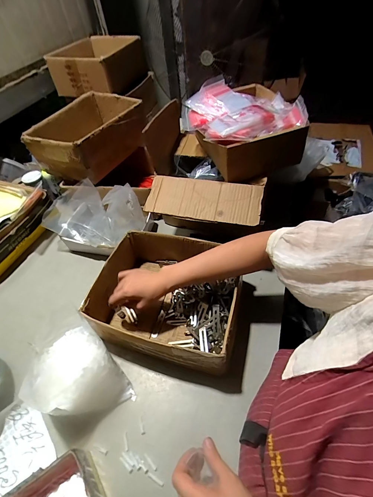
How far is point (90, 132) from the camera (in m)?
0.786
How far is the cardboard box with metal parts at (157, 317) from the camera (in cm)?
60.2
